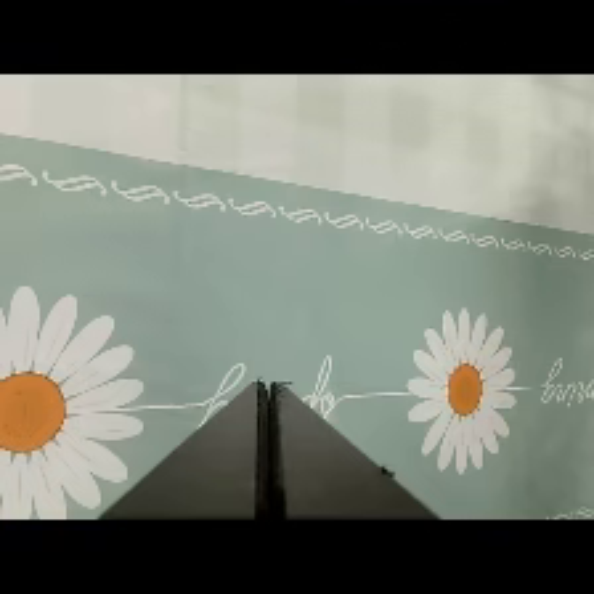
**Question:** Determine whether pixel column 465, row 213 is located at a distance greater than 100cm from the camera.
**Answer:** No.

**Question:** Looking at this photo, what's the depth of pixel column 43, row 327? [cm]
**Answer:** 31.2cm.

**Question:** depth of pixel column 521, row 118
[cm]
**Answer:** 51.2cm.

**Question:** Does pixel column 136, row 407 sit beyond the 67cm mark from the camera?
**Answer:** No.

